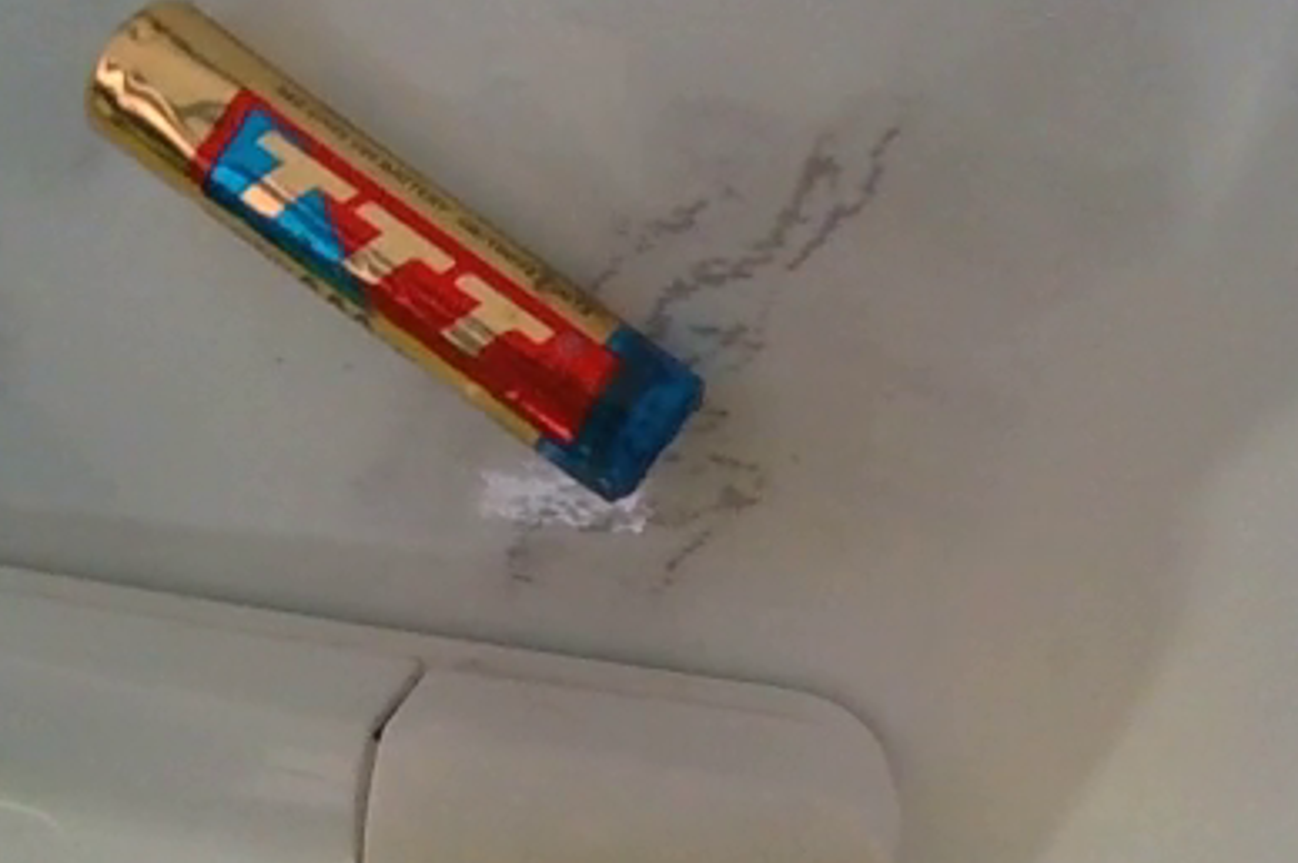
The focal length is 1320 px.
| est. length of the battery at pixel (393, 265) | 4.2 cm |
| the tabletop at pixel (1236, 219) depth value | 7.4 cm |
| lens-to-remote at pixel (600, 821) distance | 8.8 cm |
